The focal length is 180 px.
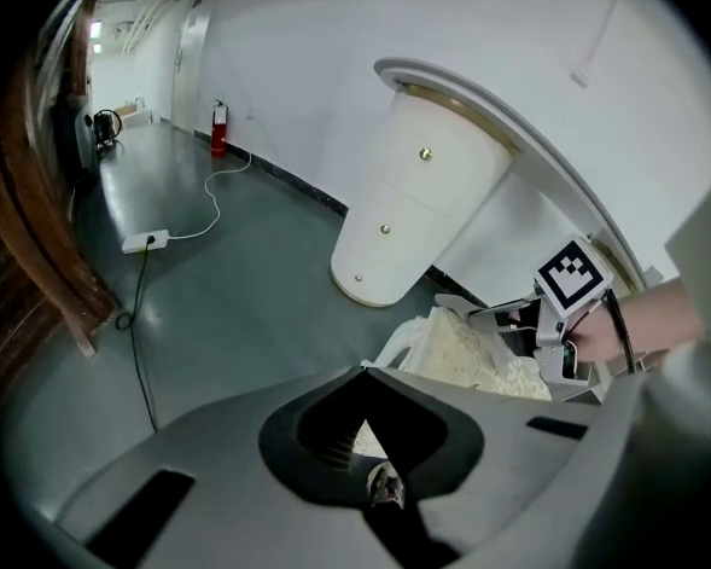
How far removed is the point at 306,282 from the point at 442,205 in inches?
22.98

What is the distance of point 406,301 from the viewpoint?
885mm

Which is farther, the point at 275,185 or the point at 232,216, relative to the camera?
the point at 275,185

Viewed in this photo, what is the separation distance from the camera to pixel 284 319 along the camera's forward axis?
2.062 ft

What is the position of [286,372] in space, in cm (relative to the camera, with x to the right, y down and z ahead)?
(-21.5, 27.4, 52.4)

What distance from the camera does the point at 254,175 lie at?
116.7cm

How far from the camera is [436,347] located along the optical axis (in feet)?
0.786

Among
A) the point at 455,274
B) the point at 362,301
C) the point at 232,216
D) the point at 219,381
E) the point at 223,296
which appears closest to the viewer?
the point at 219,381

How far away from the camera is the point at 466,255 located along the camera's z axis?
2.912 feet

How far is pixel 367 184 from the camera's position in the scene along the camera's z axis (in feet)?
1.636

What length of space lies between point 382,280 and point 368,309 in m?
0.176

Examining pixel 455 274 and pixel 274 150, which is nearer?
pixel 455 274

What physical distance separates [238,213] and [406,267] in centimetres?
92.6

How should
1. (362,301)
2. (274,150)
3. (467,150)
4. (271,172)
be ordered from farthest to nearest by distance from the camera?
(271,172) → (274,150) → (362,301) → (467,150)

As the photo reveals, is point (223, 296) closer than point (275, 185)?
Yes

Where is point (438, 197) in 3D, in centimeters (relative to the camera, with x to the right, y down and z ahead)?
(20.7, -21.8, 40.4)

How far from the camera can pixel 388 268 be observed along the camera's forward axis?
0.608m

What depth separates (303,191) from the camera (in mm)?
1188

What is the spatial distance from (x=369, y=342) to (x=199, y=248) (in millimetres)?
836

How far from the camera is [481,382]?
0.206 meters

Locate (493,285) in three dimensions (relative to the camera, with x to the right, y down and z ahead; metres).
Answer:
(0.786, 0.011, 0.893)

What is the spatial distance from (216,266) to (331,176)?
822 millimetres

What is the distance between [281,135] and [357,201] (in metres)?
1.022
